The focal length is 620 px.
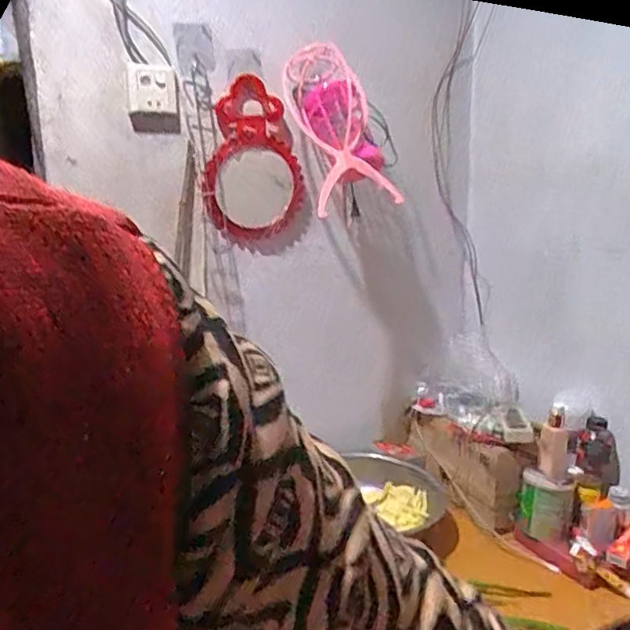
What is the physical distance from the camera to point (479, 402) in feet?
4.502

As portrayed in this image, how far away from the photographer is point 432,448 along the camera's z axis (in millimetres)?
1461

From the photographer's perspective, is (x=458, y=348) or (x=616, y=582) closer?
(x=616, y=582)

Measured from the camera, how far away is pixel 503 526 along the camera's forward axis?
4.312ft

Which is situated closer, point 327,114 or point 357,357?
point 327,114

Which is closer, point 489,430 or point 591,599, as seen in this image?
point 591,599

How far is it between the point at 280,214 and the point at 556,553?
88.7 centimetres

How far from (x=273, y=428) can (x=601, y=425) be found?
1.174m

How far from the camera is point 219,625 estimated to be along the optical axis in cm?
20.9

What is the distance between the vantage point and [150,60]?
45.22 inches

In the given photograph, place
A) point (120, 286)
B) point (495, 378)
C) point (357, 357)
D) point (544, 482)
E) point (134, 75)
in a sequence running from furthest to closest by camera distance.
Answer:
point (357, 357) > point (495, 378) > point (544, 482) > point (134, 75) > point (120, 286)

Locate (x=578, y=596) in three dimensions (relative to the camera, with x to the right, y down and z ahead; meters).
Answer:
(0.497, 0.531, 1.166)

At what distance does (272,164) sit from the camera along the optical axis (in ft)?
4.242

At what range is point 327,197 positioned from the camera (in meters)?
1.293

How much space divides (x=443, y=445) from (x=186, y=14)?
3.430 feet

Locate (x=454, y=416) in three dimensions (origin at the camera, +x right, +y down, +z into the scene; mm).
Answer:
(314, 229, 1396)

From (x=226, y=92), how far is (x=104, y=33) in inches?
9.47

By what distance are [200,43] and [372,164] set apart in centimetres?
40.1

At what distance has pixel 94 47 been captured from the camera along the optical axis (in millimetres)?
1070

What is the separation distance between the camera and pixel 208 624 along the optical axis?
0.208 m

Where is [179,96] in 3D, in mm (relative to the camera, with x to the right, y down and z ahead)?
(-257, -415, 1177)

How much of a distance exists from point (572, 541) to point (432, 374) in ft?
1.494

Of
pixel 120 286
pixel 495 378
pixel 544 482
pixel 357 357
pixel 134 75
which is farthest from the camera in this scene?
pixel 357 357
